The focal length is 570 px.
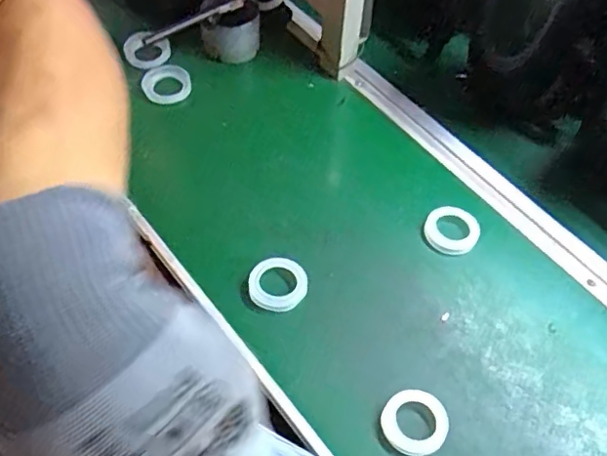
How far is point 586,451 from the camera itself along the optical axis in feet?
1.57

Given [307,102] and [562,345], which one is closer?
[562,345]

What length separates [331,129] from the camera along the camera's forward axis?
738mm

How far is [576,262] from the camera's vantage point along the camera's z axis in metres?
0.60

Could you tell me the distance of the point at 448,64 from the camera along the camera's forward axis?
811 millimetres

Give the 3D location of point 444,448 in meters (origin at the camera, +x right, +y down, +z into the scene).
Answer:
(0.125, 0.195, 0.475)

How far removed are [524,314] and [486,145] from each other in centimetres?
33.6

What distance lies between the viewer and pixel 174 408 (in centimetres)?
17.7

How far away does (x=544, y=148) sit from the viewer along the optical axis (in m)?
0.78

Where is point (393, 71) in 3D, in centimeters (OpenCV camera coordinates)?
(13.1, -21.9, 85.3)

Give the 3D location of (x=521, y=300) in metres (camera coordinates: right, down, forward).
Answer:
(0.226, 0.076, 0.574)

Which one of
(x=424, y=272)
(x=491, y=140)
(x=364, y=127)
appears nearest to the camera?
(x=424, y=272)

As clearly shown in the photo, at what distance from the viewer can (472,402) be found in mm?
503

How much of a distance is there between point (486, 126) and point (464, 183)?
187mm

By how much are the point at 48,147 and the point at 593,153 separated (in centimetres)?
67.7

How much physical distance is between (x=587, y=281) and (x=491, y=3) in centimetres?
35.0

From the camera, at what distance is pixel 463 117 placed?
833 millimetres

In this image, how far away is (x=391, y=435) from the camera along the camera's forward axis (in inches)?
18.77

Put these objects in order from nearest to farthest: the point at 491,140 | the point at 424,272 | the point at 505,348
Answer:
the point at 505,348, the point at 424,272, the point at 491,140

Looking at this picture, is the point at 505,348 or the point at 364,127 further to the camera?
the point at 364,127

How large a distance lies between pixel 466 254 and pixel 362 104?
0.819 ft

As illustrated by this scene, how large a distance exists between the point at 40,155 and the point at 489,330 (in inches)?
17.72
